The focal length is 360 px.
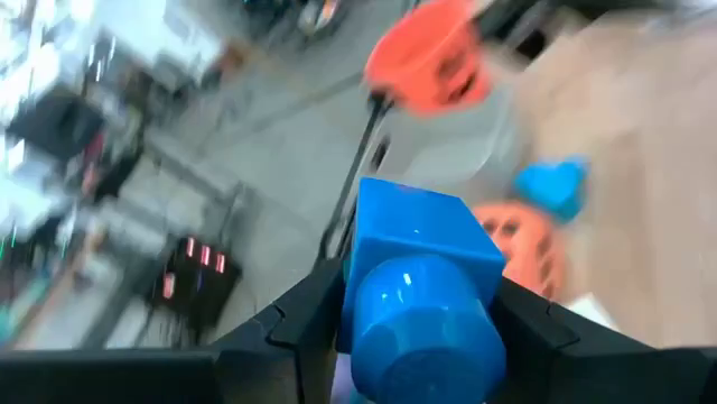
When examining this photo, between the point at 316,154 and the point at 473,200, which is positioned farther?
the point at 316,154

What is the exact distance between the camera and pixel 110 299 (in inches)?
90.44

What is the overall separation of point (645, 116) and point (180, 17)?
5.136 meters

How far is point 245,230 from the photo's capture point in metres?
2.758

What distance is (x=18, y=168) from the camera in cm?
237.2

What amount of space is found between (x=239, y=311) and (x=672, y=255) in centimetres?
225.5

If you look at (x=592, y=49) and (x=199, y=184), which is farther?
(x=199, y=184)

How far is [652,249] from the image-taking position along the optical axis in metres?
0.300

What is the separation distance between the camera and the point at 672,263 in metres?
0.287

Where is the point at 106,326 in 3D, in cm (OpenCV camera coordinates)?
(-158.0, 74.7, 223.1)

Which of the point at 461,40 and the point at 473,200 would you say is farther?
the point at 461,40

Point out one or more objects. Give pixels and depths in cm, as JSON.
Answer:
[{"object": "blue brick", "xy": [420, 294], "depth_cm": 6.4}]

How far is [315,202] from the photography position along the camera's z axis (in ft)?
7.691

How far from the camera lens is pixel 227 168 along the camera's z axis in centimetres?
381.8

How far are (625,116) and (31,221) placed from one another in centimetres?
310.5

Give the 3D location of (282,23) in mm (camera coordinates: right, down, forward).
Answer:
(-1091, -2534, 5021)

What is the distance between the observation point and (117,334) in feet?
7.603

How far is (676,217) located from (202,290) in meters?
2.441
